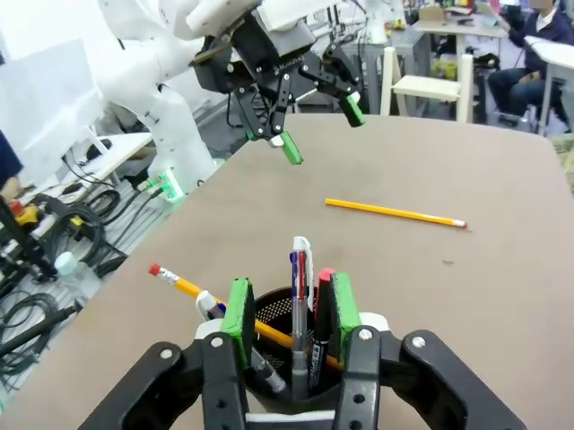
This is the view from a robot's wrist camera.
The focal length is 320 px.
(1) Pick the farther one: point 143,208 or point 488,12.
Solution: point 488,12
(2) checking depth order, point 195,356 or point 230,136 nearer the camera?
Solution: point 195,356
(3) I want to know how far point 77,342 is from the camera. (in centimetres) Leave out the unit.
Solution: 32.2
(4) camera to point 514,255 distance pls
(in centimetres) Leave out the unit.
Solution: 29.8
